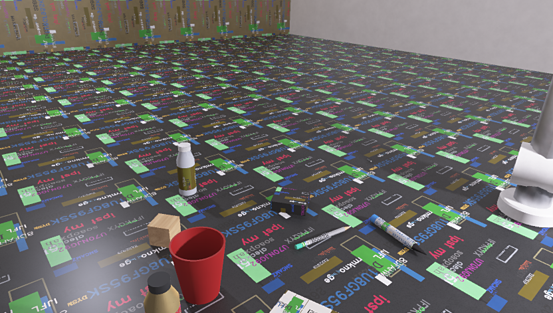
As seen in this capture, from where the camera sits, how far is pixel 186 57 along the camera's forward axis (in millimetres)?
2743

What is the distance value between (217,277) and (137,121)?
3.251ft

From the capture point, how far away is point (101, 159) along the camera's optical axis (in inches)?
44.09

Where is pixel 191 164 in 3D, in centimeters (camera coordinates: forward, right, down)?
(91.5, -20.9, 2.0)

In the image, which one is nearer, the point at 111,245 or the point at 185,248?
the point at 185,248

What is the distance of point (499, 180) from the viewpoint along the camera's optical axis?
1.062 m

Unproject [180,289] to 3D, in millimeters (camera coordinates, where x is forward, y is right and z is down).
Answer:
(651, -168, 233)

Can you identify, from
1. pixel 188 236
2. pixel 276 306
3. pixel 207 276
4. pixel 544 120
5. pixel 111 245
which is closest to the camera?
pixel 276 306

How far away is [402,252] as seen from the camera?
0.757m

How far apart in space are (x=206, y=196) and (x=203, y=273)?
0.371m

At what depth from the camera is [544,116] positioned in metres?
0.820

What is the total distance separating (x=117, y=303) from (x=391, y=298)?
46.4 centimetres

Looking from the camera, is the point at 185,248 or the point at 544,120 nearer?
the point at 185,248

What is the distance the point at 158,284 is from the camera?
0.495 metres

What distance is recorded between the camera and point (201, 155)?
1169 millimetres

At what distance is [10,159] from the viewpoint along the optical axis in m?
1.104

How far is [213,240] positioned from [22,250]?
40.3 cm
